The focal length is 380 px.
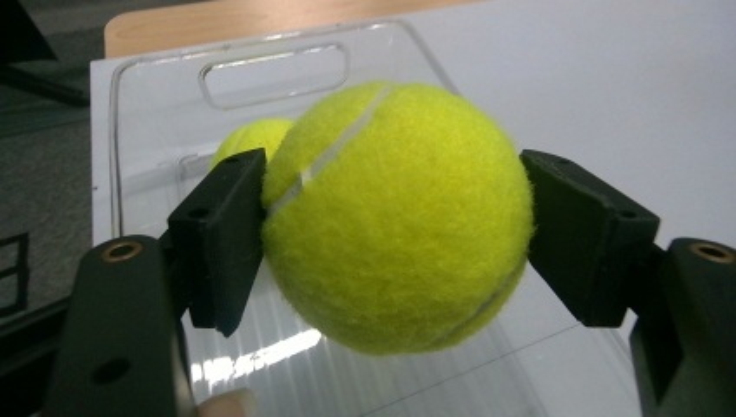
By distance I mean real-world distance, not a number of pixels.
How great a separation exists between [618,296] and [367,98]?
71 millimetres

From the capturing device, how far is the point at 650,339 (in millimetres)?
71

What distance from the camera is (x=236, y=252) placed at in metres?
0.085

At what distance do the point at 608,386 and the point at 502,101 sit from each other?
0.206 metres

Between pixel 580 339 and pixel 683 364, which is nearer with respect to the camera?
pixel 683 364

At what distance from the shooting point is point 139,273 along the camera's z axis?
67 millimetres

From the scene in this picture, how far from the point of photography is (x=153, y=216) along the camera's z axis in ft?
0.751

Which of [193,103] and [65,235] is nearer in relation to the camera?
[193,103]

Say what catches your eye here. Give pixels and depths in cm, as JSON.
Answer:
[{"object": "yellow-green tennis ball", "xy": [400, 216], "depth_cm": 7.9}]

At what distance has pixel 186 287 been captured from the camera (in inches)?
3.08

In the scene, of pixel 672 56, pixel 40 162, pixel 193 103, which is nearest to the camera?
pixel 193 103

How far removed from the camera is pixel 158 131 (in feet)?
0.859

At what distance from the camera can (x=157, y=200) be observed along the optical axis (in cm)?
23.4

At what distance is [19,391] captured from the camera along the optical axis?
0.064 meters

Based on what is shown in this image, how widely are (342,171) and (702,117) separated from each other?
364mm

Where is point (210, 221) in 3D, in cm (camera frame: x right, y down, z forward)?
(-3.1, 0.3, 7.5)

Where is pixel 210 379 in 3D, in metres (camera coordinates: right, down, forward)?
(-0.074, 0.081, 0.177)

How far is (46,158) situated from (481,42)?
1.224 meters
